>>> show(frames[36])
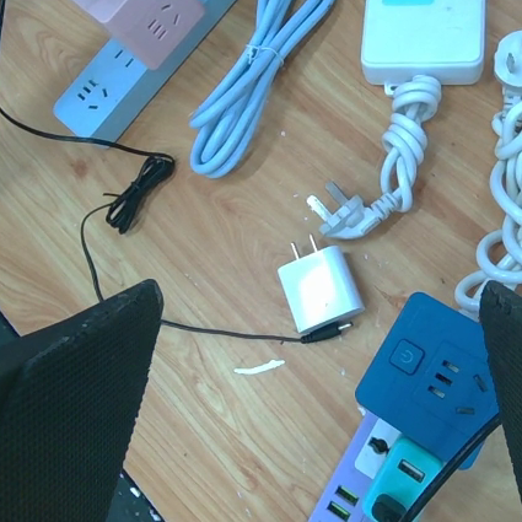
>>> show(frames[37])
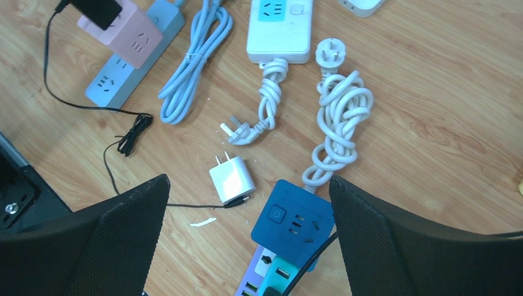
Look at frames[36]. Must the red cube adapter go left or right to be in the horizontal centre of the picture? Right.
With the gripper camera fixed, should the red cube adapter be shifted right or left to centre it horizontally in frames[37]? Right.
